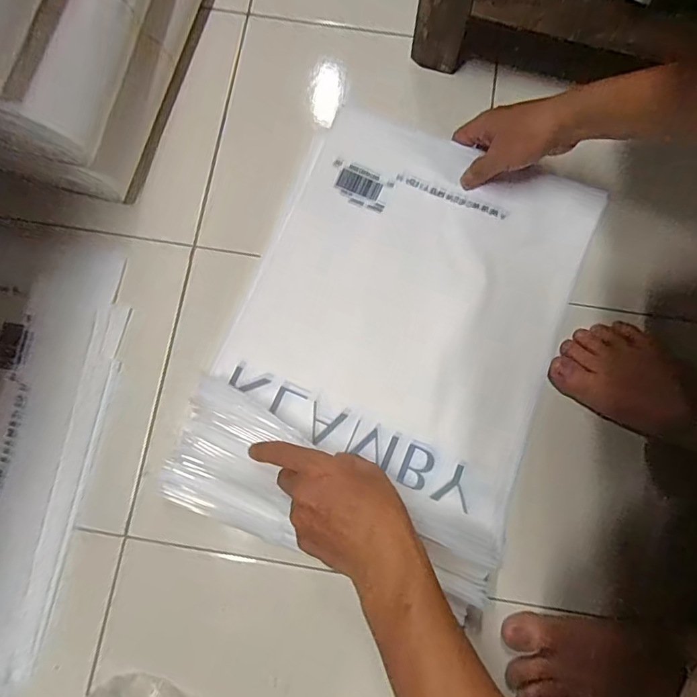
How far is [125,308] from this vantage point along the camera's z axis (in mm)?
524

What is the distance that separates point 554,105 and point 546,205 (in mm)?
111

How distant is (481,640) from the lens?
46.7cm

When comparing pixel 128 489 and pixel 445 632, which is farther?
pixel 128 489

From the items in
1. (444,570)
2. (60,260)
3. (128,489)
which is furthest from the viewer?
(60,260)

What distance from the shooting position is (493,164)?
1.616 feet

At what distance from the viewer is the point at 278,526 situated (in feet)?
1.437

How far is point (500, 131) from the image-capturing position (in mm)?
482

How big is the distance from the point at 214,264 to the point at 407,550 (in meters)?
0.349

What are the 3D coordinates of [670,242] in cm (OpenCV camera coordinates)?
(33.6, -11.1, 52.0)

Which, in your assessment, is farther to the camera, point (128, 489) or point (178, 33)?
point (178, 33)

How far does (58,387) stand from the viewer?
1.659 ft

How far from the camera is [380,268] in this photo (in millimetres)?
533

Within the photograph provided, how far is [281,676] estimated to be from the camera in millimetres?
464

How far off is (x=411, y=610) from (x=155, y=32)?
590mm

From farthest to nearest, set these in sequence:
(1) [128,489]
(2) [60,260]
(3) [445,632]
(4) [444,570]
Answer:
1. (2) [60,260]
2. (1) [128,489]
3. (4) [444,570]
4. (3) [445,632]

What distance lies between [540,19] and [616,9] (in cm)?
6.5

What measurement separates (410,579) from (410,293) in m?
0.294

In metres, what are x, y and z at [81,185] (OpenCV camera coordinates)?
(-0.286, -0.174, 0.535)

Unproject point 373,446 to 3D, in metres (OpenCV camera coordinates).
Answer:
(0.024, 0.094, 0.479)

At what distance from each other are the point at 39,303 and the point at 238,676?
420 millimetres

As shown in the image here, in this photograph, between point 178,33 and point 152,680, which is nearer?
point 152,680

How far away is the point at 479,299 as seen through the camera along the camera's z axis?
0.530m
